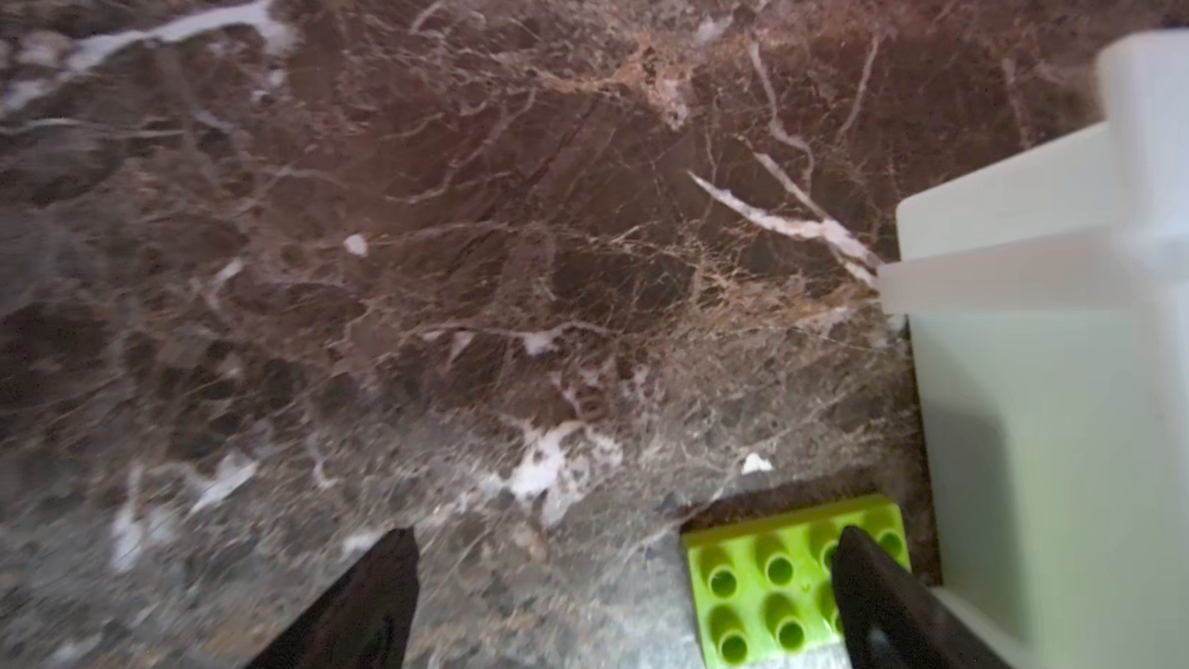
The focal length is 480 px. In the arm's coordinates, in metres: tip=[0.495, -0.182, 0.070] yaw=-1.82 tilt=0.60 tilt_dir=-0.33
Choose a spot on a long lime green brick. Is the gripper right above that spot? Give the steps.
Long lime green brick: at (759, 563)
Where the gripper would land: (607, 484)
Error right in the image ≈ 0.042 m
Error up in the image ≈ -0.017 m
Image right, in the arm's axes = (cos(yaw), sin(yaw)) = (cos(-1.82), sin(-1.82)) = (-0.247, -0.969)
Image up, in the arm's axes = (-sin(yaw), cos(yaw)) = (0.969, -0.247)
Move = error right × image right + error up × image up = 0.042 × (-0.247, -0.969) + (-0.017) × (0.969, -0.247) = (-0.027, -0.036) m
Goal = tip + move = (0.495, -0.182) + (-0.027, -0.036) = (0.468, -0.218) m
Length of the move = √((-0.027)² + (-0.036)²) = 0.045 m
Lined up (within 0.02 m)? 0.045 ≥ 0.02, so no
